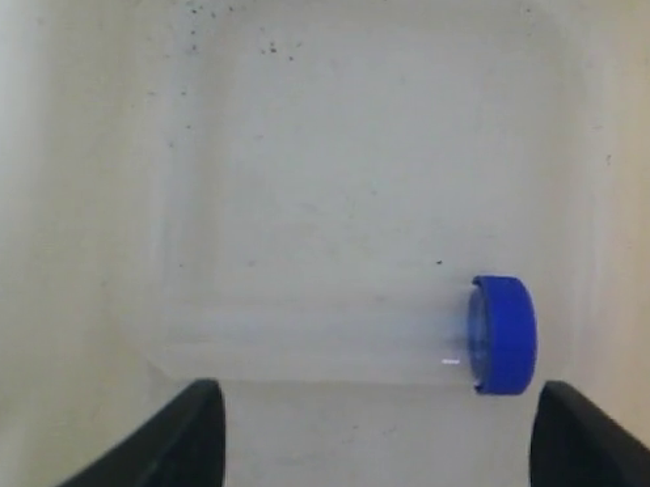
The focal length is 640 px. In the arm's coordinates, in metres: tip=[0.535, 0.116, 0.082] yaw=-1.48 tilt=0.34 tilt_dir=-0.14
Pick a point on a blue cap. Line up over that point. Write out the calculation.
Blue cap: pixel (501, 312)
Where the gripper would land: (360, 353)
Gap right in the picture ≈ 0.038 m
Gap up in the picture ≈ 0.015 m
Picture right, in the arm's axes = (cos(yaw), sin(yaw)) = (cos(-1.48), sin(-1.48)) = (0.091, -0.996)
Picture up, in the arm's axes = (-sin(yaw), cos(yaw)) = (0.996, 0.091)
Move = gap right × picture right + gap up × picture up = 0.038 × (0.091, -0.996) + 0.015 × (0.996, 0.091) = (0.018, -0.036) m
New position = tip + move = (0.535, 0.116) + (0.018, -0.036) = (0.553, 0.080) m
Distance to move = √(0.018² + (-0.036)²) = 0.040 m
Lined up to begin with (within 0.02 m)? 0.040 ≥ 0.02, so no
